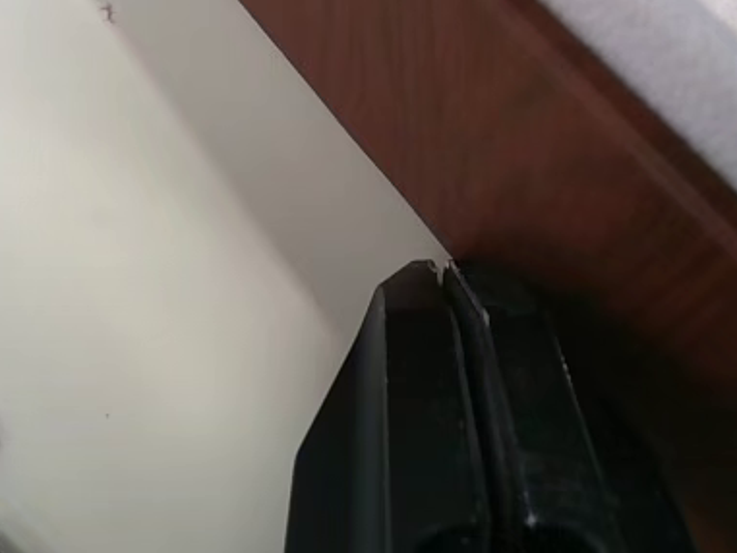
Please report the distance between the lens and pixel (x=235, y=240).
About 11.2 centimeters.
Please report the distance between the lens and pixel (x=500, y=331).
About 7.0 centimeters.
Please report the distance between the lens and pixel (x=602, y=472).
About 6.2 centimeters.
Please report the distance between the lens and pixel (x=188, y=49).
About 12.5 centimeters.
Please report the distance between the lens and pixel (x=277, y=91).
About 12.1 centimeters.
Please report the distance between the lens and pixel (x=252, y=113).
About 12.0 centimeters.
